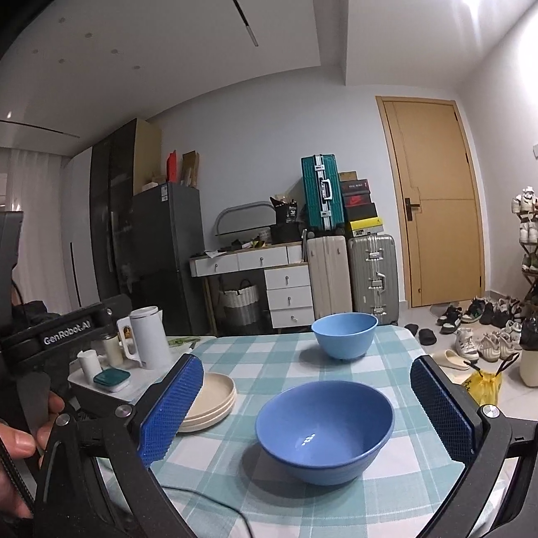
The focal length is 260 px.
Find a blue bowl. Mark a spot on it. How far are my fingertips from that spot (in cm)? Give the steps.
Where the fingertips would meet: at (307, 355), depth ≈ 12.9 cm
Blue bowl: at (356, 339), depth ≈ 56.3 cm
Forward = object depth - fingertip depth = 56.3 - 12.9 = 43.4 cm
Right of the fingertips ≈ 11.4 cm
Down from the fingertips ≈ 8.6 cm
Straight-line distance = √(forward² + right² + down²) = √(43.4² + 11.4² + 8.6²) = 45.7 cm
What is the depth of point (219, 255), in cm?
200.8
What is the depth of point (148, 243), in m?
2.003
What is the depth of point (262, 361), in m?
0.654
